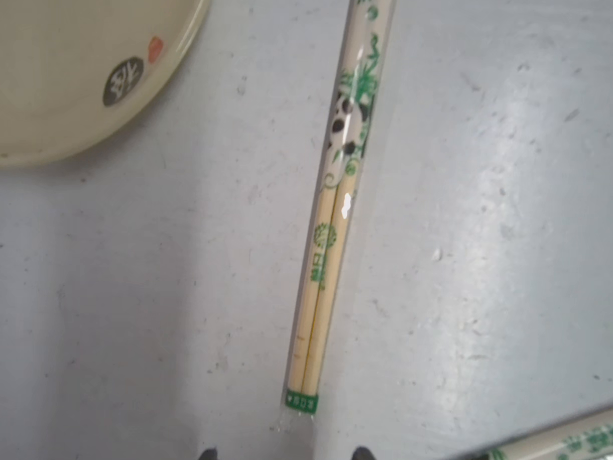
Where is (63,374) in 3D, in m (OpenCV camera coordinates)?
(-0.098, 0.055, 0.121)

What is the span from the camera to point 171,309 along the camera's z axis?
0.119m

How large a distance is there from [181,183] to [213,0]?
0.057 meters

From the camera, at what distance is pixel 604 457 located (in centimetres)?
11.3

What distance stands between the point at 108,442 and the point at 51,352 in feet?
0.134

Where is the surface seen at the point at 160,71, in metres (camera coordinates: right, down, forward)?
(-0.043, -0.043, 0.100)

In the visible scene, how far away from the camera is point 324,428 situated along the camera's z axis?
0.118m

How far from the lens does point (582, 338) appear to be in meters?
0.115

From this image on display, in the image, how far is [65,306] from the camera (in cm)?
12.0

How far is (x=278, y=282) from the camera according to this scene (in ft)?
0.388

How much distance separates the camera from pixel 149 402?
0.394 ft

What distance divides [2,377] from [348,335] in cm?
14.2

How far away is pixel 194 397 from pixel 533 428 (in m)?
0.119

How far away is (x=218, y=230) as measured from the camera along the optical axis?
118 mm

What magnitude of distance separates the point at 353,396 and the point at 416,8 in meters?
0.120

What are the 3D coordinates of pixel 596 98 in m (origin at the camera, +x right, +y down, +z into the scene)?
(0.085, -0.036, 0.115)

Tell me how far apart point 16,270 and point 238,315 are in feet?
0.300

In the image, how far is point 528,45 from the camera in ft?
0.378
